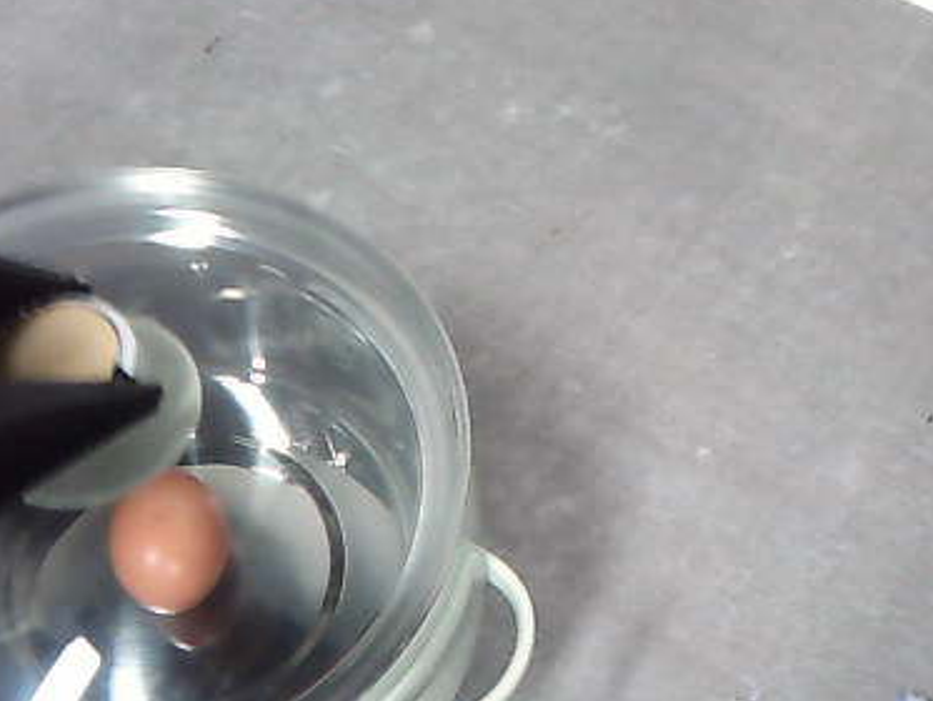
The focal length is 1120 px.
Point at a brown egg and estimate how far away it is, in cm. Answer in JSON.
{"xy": [166, 529], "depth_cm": 42.2}
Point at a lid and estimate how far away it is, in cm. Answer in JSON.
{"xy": [306, 366], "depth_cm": 45.0}
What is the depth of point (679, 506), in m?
0.55
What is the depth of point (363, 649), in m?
0.37
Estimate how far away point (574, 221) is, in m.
0.62
